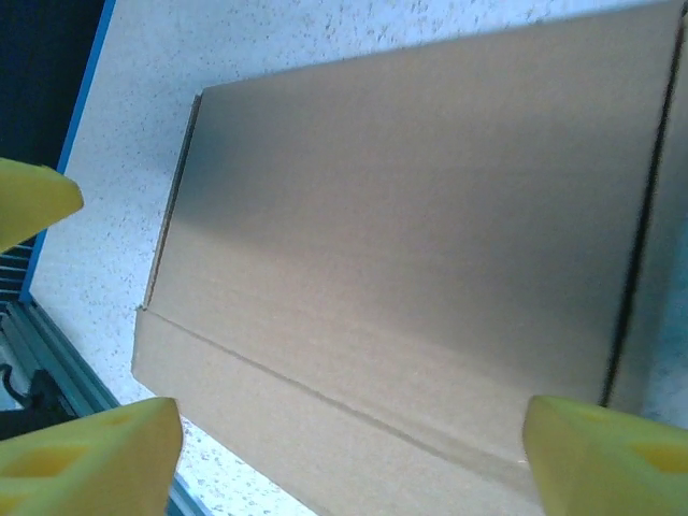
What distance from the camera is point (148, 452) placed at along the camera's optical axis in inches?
3.13

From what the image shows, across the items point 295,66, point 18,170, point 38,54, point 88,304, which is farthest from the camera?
point 38,54

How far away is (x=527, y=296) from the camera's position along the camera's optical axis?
0.536 feet

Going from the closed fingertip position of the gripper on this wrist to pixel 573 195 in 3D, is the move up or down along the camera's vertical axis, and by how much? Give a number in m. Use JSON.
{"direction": "up", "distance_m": 0.060}

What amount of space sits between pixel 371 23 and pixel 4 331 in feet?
2.282

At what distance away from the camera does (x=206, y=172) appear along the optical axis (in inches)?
12.81

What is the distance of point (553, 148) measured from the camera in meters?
0.166

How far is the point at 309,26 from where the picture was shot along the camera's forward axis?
31.4 centimetres

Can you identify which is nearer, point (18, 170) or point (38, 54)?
point (18, 170)

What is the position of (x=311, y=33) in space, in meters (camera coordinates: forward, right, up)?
(0.311, -0.026, 0.170)

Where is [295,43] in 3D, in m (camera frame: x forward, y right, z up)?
(0.321, -0.039, 0.168)

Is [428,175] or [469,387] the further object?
[428,175]

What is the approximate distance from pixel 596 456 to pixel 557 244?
0.352ft

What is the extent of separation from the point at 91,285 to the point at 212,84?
10.45 inches

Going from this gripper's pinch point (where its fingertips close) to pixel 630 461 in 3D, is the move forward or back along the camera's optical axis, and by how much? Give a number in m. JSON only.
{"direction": "back", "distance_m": 0.030}

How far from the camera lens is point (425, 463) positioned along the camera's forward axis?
0.593 ft

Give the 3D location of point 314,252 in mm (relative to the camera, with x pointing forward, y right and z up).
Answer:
(240, -18, 6)

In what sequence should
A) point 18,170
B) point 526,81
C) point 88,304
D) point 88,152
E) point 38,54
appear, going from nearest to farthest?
point 526,81, point 18,170, point 88,304, point 88,152, point 38,54

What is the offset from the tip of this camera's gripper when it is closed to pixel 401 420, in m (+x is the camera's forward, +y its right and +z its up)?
(0.097, 0.024, -0.037)

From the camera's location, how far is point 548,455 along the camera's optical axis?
83mm

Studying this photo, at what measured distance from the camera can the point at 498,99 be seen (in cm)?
18.5

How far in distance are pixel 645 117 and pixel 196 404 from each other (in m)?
0.295

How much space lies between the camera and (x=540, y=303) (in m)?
0.160

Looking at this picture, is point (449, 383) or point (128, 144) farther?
point (128, 144)

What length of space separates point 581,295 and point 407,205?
0.283ft

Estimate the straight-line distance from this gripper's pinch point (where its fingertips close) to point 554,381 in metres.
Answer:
0.097

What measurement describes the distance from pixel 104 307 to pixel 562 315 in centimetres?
44.2
